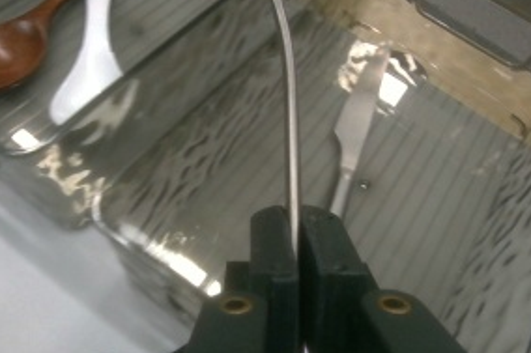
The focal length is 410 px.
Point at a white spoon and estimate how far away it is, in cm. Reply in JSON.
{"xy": [94, 73], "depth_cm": 23.2}
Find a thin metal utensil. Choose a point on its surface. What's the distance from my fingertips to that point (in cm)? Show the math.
Where the fingertips would meet: at (287, 242), depth ≈ 11.2 cm
Thin metal utensil: at (354, 124), depth ≈ 26.3 cm
Ahead = object depth - fingertip depth = 26.3 - 11.2 = 15.1 cm
Right of the fingertips ≈ 5.6 cm
Down from the fingertips ≈ -6.6 cm
Total distance = √(ahead² + right² + down²) = √(15.1² + 5.6² + (-6.6)²) = 17.4 cm
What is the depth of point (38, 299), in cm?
19.4
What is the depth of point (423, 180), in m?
0.26
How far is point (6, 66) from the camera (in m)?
0.22
